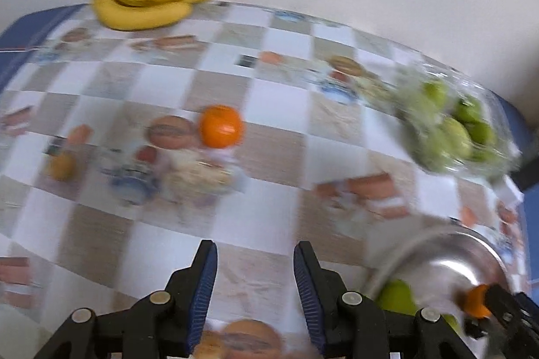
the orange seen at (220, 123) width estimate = 3.8 centimetres
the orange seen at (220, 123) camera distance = 22.4 centimetres
